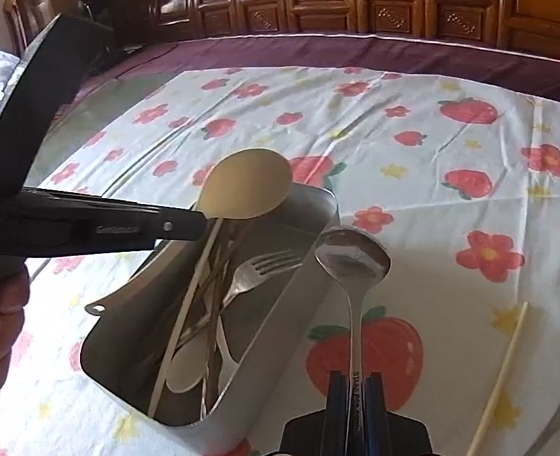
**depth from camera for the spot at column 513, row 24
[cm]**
91.1 centimeters

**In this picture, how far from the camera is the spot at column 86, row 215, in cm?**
15.1 centimeters

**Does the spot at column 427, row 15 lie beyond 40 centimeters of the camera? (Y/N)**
Y

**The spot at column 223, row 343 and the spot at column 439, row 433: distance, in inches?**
6.2 inches

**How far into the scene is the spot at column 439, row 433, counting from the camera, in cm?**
20.6 centimeters

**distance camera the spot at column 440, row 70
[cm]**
84.8 centimeters

